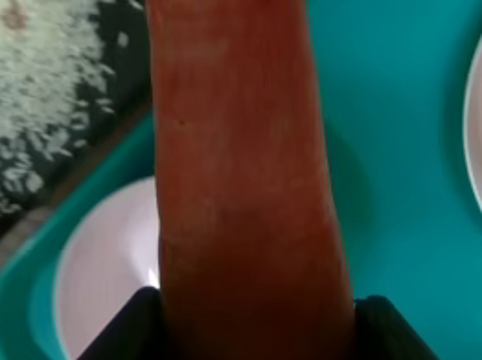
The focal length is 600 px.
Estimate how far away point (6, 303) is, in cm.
29.6
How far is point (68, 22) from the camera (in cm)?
28.7
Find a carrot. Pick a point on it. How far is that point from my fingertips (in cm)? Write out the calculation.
Where the fingertips would meet: at (257, 323), depth ~ 9.5 cm
Carrot: at (251, 247), depth ~ 8.2 cm
Ahead = object depth - fingertip depth = 8.2 - 9.5 = -1.3 cm
Right of the fingertips ~ -0.1 cm
Down from the fingertips ~ -1.5 cm
Total distance = sqrt(ahead**2 + right**2 + down**2) = sqrt((-1.3)**2 + (-0.1)**2 + (-1.5)**2) = 2.0 cm
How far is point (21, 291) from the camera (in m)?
0.299
